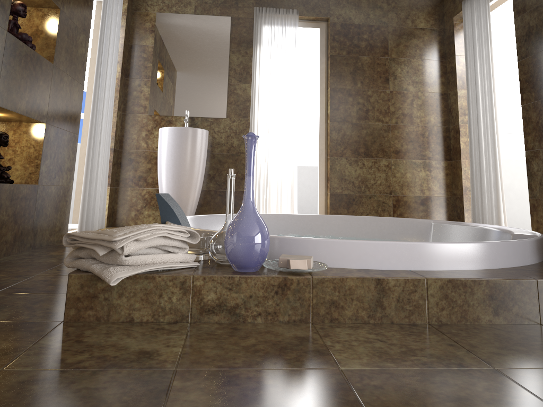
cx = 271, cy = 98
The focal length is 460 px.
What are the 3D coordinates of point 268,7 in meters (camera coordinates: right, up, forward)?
(-0.04, 0.97, 4.86)

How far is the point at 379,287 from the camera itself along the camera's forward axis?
4.28ft

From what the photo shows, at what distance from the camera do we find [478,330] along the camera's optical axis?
4.06 feet

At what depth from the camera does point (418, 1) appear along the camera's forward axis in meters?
5.02

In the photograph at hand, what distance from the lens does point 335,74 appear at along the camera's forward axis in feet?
15.7

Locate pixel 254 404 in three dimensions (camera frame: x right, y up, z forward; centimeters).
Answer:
(-3, -52, 78)

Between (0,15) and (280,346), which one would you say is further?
(0,15)

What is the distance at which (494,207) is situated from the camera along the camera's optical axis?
3.81m

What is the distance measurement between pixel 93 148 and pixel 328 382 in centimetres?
293

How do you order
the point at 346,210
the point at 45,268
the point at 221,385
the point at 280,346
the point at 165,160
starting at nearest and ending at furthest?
the point at 221,385
the point at 280,346
the point at 45,268
the point at 165,160
the point at 346,210

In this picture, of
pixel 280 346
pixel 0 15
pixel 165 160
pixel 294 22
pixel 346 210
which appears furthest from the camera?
pixel 294 22

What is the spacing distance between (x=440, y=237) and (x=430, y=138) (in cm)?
220

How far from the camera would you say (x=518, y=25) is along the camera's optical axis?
3.68 metres

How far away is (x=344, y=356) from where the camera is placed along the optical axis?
1.02 m

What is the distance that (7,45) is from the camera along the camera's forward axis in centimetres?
220

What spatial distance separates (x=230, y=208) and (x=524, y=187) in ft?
12.3

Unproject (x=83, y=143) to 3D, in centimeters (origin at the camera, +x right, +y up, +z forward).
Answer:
(-172, -41, 419)

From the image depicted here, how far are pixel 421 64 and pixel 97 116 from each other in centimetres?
327

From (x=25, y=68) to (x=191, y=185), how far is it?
1992 mm

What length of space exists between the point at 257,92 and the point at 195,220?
2.20 meters

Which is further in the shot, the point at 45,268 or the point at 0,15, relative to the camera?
the point at 0,15

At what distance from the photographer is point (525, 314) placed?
132 centimetres

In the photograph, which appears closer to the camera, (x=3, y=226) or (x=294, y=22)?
(x=3, y=226)
